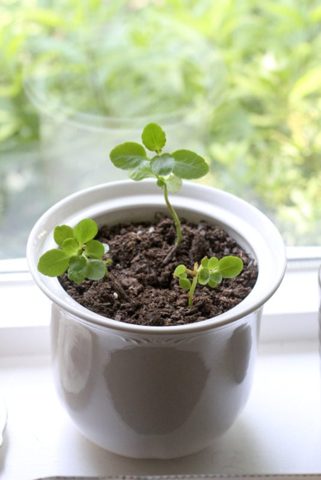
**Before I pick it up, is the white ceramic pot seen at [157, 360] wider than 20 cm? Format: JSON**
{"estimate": false}

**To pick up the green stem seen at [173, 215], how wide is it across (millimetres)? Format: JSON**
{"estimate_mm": 3}

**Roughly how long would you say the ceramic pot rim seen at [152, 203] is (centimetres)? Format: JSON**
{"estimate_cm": 13.7}

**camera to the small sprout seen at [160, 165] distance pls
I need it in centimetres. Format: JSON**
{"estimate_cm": 49.2}

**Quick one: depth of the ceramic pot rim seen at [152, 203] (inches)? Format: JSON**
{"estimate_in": 21.4}

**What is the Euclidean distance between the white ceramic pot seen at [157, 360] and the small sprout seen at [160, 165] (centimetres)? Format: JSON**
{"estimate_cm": 9.8}

